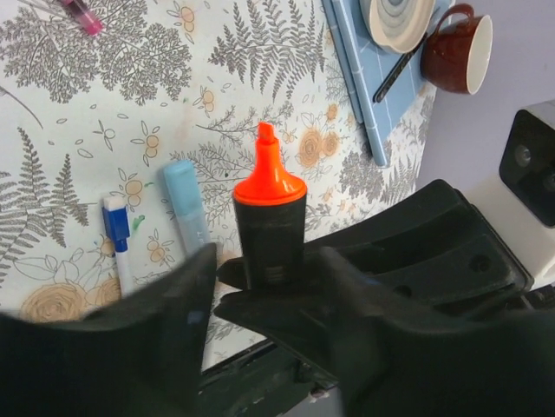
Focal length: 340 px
Carrying the light-blue marker near [179, 174] to the orange cap near [270, 186] means a horizontal move to the right in the frame.
the orange cap near [270, 186] is the destination; in depth from the camera, the light-blue marker near [179, 174] goes closer
